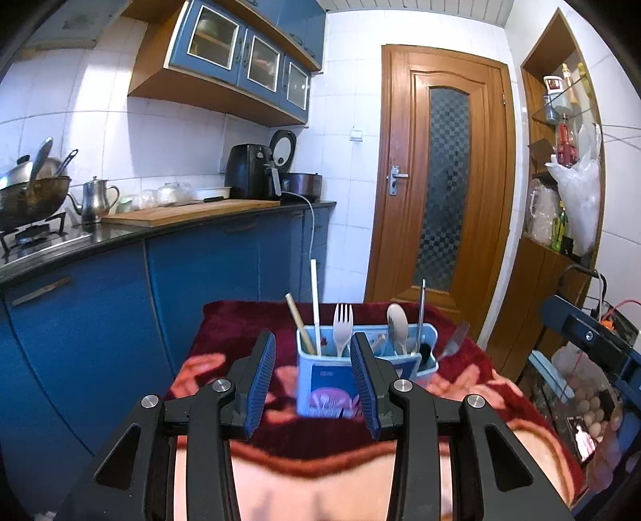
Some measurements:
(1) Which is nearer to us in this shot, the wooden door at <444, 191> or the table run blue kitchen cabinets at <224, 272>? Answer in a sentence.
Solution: Checking the wooden door at <444, 191> against the table run blue kitchen cabinets at <224, 272>, the one with less depth is the table run blue kitchen cabinets.
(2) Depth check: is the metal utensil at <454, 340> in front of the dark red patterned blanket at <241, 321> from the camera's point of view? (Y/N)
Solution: Y
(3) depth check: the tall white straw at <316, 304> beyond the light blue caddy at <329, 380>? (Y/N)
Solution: Y
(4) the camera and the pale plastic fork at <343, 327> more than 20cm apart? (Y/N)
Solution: Y
